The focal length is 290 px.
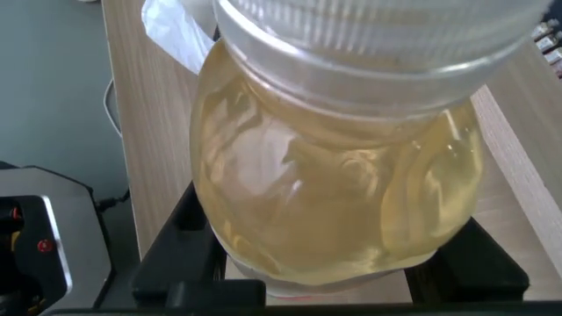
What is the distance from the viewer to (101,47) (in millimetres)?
1207

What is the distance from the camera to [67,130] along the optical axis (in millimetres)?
1009

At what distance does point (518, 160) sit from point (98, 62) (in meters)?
1.388

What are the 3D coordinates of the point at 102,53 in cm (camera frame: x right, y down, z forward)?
(-75.0, -43.5, 119.7)

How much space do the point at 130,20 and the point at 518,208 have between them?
57.7 cm

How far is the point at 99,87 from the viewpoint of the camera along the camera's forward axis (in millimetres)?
1133

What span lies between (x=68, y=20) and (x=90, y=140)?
0.571 metres

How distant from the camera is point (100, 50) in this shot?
47.24 inches

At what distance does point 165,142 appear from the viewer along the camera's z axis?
40.7 cm

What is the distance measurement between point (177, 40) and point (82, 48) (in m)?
1.048

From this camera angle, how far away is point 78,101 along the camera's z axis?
3.507ft

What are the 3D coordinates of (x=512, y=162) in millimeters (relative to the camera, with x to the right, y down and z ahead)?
(217, 5, 267)

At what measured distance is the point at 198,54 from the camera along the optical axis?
1.304ft

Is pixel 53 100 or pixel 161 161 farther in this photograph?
pixel 53 100

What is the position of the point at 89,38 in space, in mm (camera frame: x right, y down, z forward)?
(-807, -503, 1198)

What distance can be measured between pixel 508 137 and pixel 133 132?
0.436 m

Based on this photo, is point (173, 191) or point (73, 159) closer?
point (173, 191)

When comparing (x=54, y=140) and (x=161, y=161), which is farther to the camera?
(x=54, y=140)

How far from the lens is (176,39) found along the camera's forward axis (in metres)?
0.407

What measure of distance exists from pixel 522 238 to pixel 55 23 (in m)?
1.578

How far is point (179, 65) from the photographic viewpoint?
1.536 ft
